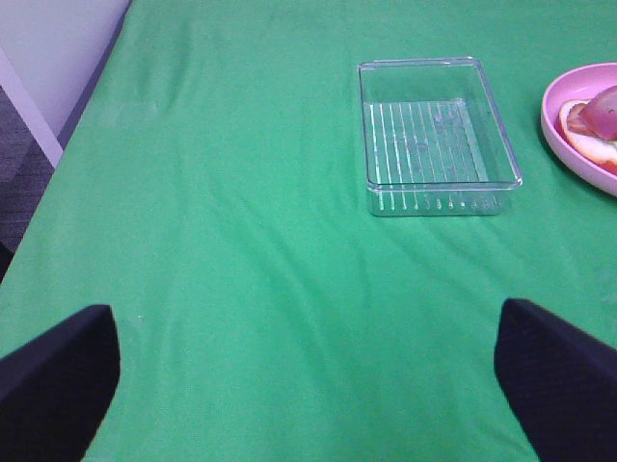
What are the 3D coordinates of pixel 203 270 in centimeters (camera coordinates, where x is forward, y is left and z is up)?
(42.3, 9.1, -5.4)

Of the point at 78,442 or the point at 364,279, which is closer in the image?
the point at 78,442

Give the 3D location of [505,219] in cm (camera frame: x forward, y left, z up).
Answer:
(44.5, -18.5, -0.9)

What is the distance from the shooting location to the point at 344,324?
383 mm

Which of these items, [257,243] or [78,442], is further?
[257,243]

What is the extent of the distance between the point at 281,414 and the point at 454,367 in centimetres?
13.3

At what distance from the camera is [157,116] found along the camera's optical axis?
564mm

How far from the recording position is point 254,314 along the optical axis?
393mm

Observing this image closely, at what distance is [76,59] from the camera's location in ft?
2.065

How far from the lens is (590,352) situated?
0.090 m

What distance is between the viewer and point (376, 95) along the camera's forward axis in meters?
0.562

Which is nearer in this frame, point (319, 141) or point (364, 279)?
point (364, 279)

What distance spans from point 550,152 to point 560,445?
1.520 ft

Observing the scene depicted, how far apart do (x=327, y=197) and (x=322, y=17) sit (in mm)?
348

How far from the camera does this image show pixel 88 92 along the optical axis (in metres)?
0.640

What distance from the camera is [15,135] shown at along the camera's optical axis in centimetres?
177.7

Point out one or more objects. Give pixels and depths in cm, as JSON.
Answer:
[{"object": "worktop", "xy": [242, 250], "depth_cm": 43.5}]

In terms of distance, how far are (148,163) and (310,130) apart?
0.593 ft
